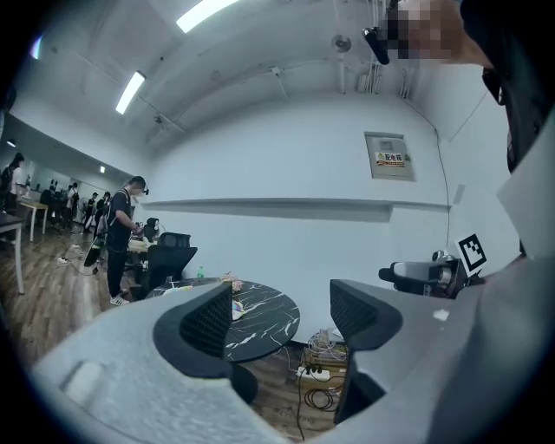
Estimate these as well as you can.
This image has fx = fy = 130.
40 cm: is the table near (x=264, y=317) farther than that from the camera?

yep

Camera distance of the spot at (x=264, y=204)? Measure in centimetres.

Depth: 142.1 cm.

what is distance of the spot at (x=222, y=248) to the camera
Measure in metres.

I'd say 1.486 m.

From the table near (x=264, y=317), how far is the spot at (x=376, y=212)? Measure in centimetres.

Close to 121.0 cm.

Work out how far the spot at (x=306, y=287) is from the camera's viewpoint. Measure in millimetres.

Looks like 1108 mm.

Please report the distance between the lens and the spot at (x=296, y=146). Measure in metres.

It's 1.275 m away.

